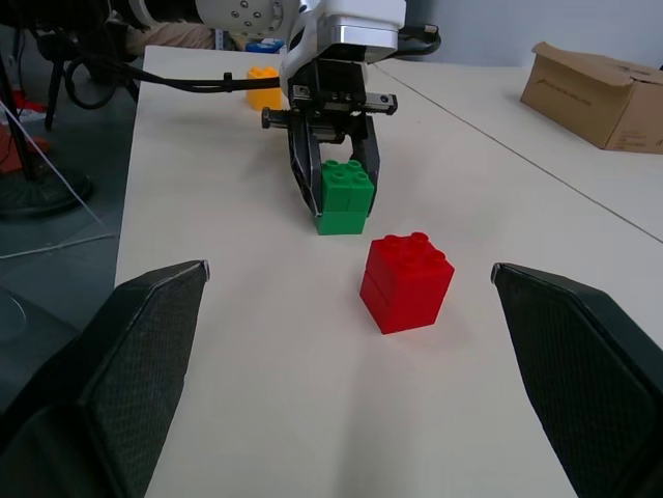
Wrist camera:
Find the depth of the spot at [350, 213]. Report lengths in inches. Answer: 10.5 in or so.
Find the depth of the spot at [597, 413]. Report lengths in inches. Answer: 2.5 in or so.
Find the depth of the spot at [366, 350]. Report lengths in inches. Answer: 7.7 in or so.
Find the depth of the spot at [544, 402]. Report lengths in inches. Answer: 3.0 in or so.
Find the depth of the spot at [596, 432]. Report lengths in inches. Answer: 2.5 in or so.
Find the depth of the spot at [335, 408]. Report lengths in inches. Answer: 6.6 in or so.
